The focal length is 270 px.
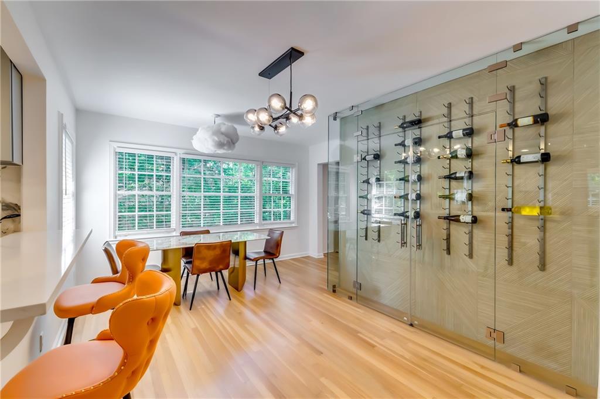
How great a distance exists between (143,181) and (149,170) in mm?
202

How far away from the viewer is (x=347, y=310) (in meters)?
3.24

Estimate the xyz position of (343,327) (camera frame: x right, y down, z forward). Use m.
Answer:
(0.45, 1.34, 2.78)

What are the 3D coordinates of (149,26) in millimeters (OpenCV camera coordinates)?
(-1090, -1254, 1938)

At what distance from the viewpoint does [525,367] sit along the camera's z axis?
211 centimetres

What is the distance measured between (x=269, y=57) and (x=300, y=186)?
3.99 metres

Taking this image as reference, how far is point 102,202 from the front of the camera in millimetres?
3926

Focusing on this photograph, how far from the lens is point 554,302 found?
1.99 m

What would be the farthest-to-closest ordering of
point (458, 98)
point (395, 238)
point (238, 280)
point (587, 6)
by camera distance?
point (238, 280) → point (395, 238) → point (458, 98) → point (587, 6)

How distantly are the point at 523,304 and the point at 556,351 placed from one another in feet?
1.13

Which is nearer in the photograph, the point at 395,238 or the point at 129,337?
the point at 129,337

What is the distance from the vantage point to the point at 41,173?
6.44 ft

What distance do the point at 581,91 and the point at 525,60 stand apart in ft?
1.52

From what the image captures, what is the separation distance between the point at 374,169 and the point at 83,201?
4.06m

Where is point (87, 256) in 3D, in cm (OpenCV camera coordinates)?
(-303, 81, 381)

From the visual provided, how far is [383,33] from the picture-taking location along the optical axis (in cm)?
201

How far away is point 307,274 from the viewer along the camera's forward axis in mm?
4750

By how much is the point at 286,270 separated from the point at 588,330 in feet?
12.6

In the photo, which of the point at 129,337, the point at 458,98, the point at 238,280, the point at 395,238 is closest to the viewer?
the point at 129,337

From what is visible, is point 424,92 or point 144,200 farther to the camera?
point 144,200

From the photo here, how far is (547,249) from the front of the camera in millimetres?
2037

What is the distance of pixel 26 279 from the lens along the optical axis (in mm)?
796

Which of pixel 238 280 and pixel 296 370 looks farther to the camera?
pixel 238 280
